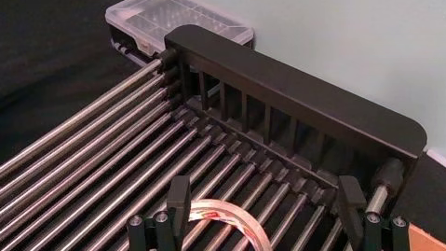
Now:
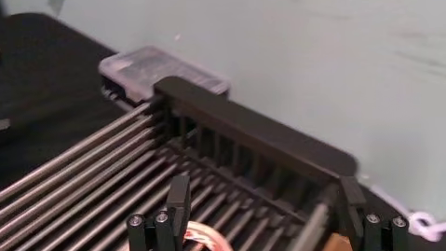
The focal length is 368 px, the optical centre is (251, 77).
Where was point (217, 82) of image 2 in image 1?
[241, 30]
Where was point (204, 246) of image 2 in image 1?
[233, 228]
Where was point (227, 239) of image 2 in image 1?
[259, 220]
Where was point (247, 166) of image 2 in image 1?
[280, 128]
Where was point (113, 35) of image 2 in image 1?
out of view
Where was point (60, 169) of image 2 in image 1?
[61, 142]
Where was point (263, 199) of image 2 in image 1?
[301, 169]
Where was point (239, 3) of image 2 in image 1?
out of view
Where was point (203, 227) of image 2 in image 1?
[229, 206]
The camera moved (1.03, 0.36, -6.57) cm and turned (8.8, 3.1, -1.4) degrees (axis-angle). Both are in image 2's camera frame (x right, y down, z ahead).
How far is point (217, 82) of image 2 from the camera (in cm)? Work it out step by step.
Same point in image 1: (241, 30)
Lens distortion: small
Corrected for the turn = (241, 30) rotated by (-8.8, -3.1, 1.4) degrees = (222, 86)
Parallax in x = 222 - 217 = 5 px, too small to triangulate
Depth by eye ≈ 46.2 cm
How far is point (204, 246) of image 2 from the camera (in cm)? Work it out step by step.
Same point in image 1: (233, 228)
Lens distortion: small
Corrected for the turn = (233, 228) rotated by (-8.8, -3.1, 1.4) degrees = (206, 299)
Parallax in y = 299 - 246 = 53 px
Pixels from centre = 299 - 77 = 222 px
Depth = (focal length × move down - pixels from centre × move ahead) / parallax = (368 × 0.36 - 222 × (-6.57)) / 53 = (132.48 - (-1458.54)) / 53 = 1591.02 / 53 = 30.0 cm
